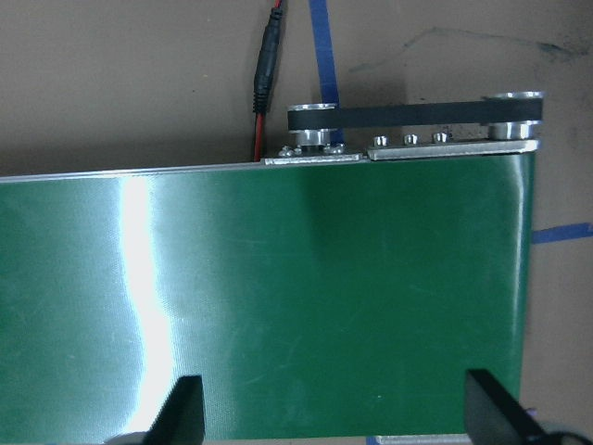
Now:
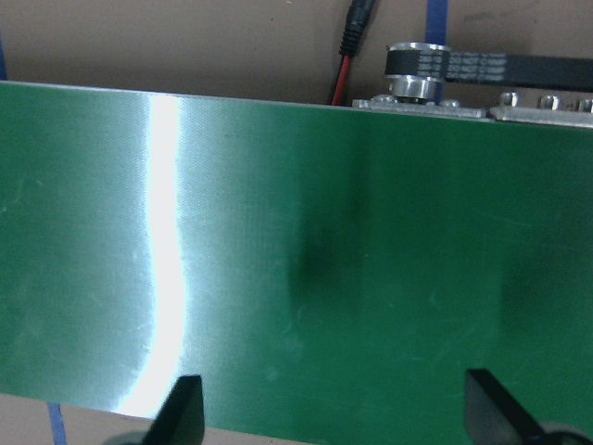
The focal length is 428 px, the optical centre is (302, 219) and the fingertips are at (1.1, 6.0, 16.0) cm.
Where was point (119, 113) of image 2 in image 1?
[92, 195]
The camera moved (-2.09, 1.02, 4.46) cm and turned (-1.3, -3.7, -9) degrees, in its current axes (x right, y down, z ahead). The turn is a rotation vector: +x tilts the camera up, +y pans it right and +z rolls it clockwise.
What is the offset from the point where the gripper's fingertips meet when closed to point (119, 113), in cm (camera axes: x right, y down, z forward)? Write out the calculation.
Same point in image 1: (92, 195)
Lens distortion: small
Corrected for the turn = (92, 195) rotated by (1.3, 3.7, 9) degrees = (132, 156)
Disparity in y = 156 - 113 = 43 px
Pixels from centre = 156 - 219 = -63 px
Depth = (focal length × move down - pixels from centre × move ahead) / disparity = (428 × 1.02 - (-63) × 4.46) / 43 = (436.56 - (-280.98)) / 43 = 717.54 / 43 = 16.7 cm
Right of the camera = (x - centre x) × depth / focal length = (119 - 302) × 16.7 / 428 = -7.1 cm
Down from the camera = (y - centre y) × depth / focal length = (113 - 219) × 16.7 / 428 = -4.1 cm
From the fingertips = (right, down, depth) - fingertips = (-7.1, -4.1, 16.7) - (1.1, 6.0, 16.0) = (-8.2, -10.1, 0.7) cm
If I closed now, would that point be between the fingertips? no
